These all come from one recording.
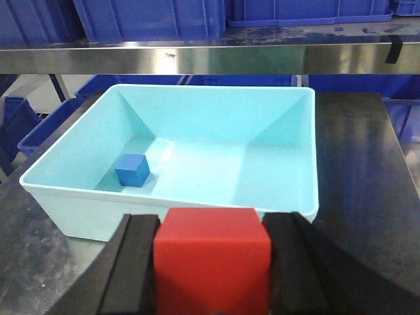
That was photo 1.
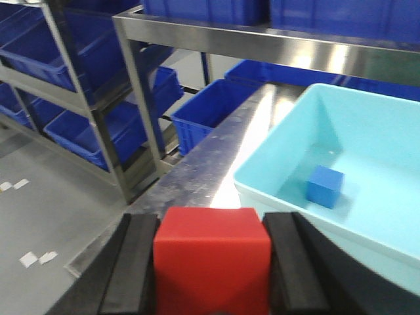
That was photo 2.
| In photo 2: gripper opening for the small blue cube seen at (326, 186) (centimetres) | 4.1 |
